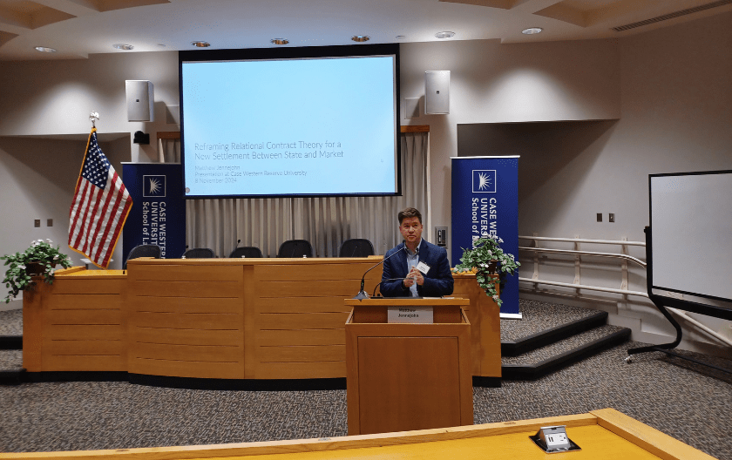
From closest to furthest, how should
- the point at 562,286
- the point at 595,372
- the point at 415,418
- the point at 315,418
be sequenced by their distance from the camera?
the point at 415,418 → the point at 315,418 → the point at 595,372 → the point at 562,286

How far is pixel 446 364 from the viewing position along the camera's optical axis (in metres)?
2.26

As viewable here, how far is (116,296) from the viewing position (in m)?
4.20

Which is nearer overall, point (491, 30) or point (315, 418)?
point (315, 418)

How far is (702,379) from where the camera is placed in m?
4.20

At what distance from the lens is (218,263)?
13.1 ft

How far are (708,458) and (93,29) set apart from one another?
611 centimetres

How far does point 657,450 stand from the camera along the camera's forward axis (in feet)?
4.22

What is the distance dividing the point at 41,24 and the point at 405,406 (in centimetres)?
541

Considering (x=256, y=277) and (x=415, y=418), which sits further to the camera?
(x=256, y=277)

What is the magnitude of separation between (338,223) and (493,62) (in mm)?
2802

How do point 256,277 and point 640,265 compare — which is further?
point 640,265

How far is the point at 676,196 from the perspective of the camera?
443cm

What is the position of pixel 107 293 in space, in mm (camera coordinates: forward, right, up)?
(4203, -2281, -558)

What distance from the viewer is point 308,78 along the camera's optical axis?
5.61 meters

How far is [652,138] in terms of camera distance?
5.45 m

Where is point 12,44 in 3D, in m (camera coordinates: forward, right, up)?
(5.56, -4.13, 2.16)

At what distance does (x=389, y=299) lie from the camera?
2.37 meters

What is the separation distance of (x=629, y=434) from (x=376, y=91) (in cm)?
480

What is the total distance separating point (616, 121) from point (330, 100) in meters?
3.48

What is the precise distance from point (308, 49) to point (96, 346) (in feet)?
12.7

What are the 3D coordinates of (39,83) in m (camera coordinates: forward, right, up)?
(6.27, -4.30, 1.93)

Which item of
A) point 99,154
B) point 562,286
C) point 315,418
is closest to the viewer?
point 315,418
